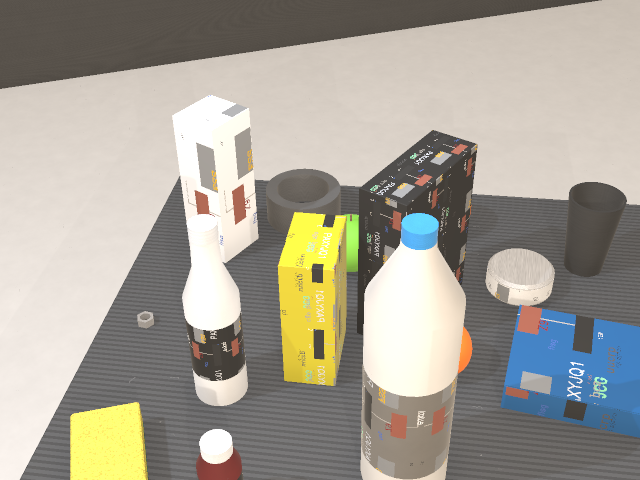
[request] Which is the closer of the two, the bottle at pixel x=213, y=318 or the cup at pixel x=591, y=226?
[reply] The bottle sits closer.
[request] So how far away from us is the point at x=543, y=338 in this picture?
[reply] 961 millimeters from the camera.
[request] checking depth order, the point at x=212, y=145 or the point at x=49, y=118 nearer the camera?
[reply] The point at x=212, y=145 is closer to the camera.
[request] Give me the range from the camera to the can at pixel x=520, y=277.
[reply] Maybe 1052 millimeters.
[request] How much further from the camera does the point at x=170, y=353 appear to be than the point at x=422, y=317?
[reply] Depth difference is 317 millimeters.
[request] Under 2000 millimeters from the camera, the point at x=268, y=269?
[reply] Yep
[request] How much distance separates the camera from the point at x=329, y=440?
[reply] 890 millimeters.
